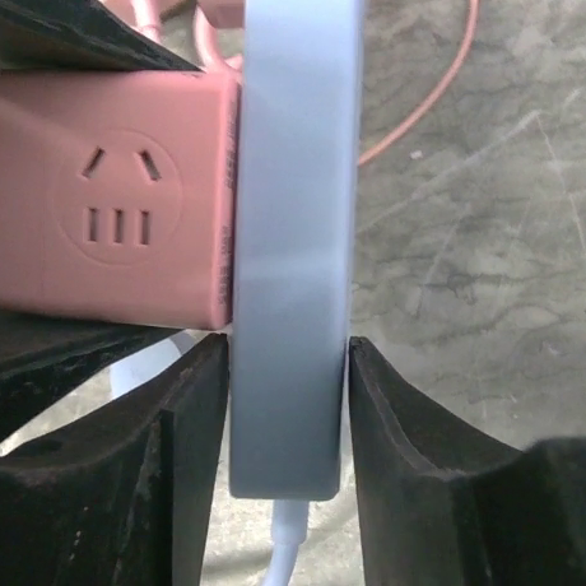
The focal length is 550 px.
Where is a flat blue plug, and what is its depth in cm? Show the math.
Location: (293, 166)
Edges: (236, 237), (353, 243)
Size in the image = √((353 - 236)² + (243 - 237)²) = 117 px
True size ≈ 2.7 cm
Depth = focal length × true size / size in the image = 550 × 2.7 / 117 = 12.7 cm
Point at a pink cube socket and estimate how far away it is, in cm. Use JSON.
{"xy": [107, 204], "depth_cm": 12.6}
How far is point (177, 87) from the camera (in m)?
0.12
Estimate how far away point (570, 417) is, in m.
0.19
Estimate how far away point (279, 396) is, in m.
0.13
